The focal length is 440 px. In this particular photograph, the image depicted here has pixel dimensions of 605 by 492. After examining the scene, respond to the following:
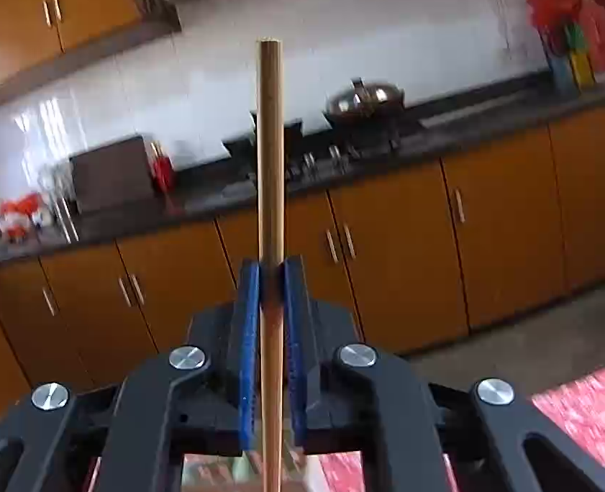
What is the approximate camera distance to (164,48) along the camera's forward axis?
71.07 inches

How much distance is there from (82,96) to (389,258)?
161.1cm

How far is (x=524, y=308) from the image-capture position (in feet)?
5.019

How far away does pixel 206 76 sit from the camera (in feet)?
6.028

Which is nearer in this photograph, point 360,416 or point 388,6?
point 360,416

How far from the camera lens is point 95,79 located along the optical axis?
1859 millimetres

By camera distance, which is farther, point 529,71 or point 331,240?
point 529,71

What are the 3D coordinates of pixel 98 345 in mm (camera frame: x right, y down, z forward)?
(-803, 432, 1638)

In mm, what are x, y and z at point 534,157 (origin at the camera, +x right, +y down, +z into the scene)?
(792, -265, 1340)

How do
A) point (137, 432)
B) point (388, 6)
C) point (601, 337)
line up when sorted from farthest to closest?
point (388, 6) → point (601, 337) → point (137, 432)

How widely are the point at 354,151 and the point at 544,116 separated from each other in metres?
0.686

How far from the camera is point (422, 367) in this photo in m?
1.548

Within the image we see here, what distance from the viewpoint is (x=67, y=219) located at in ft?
6.382

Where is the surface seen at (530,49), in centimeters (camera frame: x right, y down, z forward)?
(109.0, -85.8, 173.2)

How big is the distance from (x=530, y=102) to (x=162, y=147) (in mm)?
1625

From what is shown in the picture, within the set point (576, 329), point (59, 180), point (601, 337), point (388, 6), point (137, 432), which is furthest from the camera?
point (59, 180)

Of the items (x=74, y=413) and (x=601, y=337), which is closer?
(x=74, y=413)

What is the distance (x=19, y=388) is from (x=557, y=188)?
2.353 meters

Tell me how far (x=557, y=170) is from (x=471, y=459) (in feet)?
5.140

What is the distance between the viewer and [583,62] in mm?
1510

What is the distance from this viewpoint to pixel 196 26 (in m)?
1.770

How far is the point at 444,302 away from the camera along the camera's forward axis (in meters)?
1.522

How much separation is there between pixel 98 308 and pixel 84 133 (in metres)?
0.917
